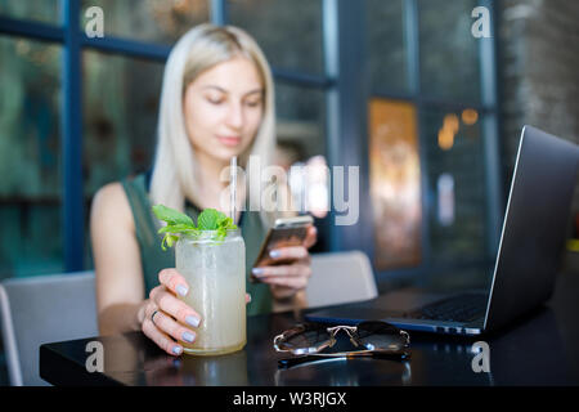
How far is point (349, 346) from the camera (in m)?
0.569
